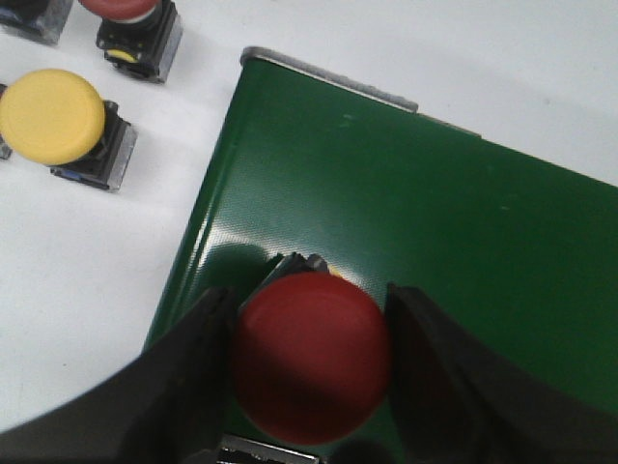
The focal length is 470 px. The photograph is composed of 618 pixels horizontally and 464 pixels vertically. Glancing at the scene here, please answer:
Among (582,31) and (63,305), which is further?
(582,31)

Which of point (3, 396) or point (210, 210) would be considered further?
point (3, 396)

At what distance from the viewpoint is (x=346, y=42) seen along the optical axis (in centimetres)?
28.6

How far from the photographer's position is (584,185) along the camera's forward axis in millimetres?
220

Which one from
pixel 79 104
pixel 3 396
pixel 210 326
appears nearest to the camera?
pixel 210 326

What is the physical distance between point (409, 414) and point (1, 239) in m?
0.230

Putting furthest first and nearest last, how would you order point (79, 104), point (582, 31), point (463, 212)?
point (582, 31) → point (463, 212) → point (79, 104)

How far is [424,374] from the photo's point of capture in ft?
0.310

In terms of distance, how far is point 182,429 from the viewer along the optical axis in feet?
0.260

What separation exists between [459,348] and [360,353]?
27 mm

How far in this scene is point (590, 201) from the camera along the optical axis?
22.0 cm

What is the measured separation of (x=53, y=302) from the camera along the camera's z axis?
0.802 ft

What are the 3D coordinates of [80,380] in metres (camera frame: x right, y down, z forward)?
(-0.116, 0.086, 0.242)

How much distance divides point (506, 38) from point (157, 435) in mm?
311

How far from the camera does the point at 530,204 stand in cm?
21.6

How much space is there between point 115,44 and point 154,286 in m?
0.122

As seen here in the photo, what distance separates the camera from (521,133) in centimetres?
29.7

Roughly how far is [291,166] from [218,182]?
1.22 inches

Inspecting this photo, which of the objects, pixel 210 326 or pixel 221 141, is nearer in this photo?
pixel 210 326

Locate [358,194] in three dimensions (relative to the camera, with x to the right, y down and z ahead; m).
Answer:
(0.021, -0.007, 0.204)

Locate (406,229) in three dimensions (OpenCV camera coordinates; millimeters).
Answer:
(42, 8, 206)

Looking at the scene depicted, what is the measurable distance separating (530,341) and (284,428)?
0.477ft

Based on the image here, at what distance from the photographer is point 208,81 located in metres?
0.270
